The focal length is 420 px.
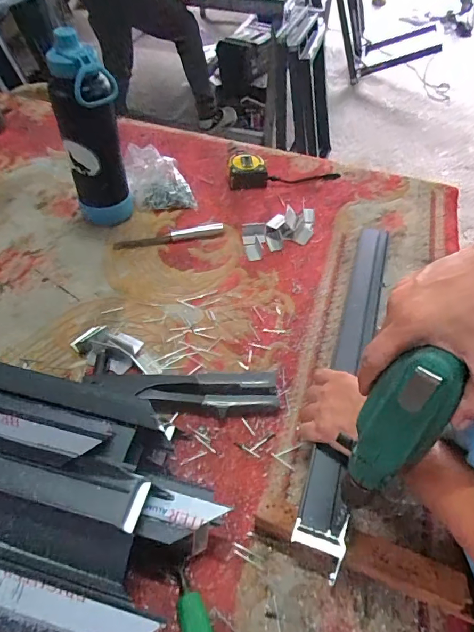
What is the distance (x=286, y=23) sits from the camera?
1.84 metres

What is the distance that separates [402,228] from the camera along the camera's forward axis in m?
0.81

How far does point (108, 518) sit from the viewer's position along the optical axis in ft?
1.26

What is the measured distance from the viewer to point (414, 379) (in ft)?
0.92

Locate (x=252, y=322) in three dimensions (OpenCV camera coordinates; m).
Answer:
(0.023, 0.010, 0.653)

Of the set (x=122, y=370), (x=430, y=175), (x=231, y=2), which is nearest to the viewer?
(x=122, y=370)

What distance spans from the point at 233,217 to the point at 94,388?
43.6cm

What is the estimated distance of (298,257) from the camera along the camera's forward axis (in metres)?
0.75

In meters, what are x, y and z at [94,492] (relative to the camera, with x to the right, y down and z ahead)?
(-0.134, 0.165, 0.399)

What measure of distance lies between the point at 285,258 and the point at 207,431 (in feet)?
1.13

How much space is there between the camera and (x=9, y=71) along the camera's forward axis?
2262 mm

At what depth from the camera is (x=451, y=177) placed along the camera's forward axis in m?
2.43

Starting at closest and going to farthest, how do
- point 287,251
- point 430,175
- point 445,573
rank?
point 445,573
point 287,251
point 430,175

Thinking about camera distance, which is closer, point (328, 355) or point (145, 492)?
point (145, 492)

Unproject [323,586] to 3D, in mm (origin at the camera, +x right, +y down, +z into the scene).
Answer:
(88, 276, 433)

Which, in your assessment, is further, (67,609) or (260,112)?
(260,112)

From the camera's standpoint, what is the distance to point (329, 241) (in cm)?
77.6

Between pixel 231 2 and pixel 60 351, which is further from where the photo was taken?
pixel 231 2

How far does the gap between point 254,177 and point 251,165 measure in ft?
0.08

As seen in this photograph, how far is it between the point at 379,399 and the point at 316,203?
1.982 ft

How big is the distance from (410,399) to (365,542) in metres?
0.22

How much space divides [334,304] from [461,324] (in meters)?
0.40

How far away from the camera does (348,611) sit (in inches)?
16.64
